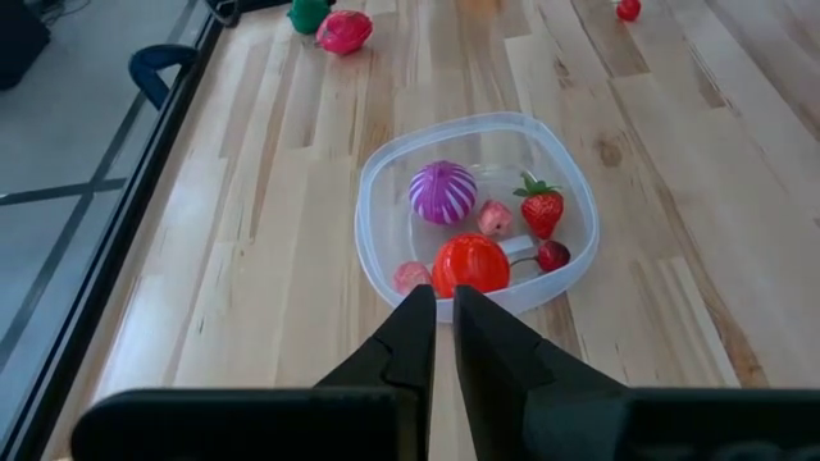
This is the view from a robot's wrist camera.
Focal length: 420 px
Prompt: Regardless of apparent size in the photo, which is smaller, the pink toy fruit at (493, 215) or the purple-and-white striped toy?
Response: pink toy fruit

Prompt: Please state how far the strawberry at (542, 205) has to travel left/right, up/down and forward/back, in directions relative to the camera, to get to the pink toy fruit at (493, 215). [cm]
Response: left: 3.6 / down: 0.8 / forward: 1.0

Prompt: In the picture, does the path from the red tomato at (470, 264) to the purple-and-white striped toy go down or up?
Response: up

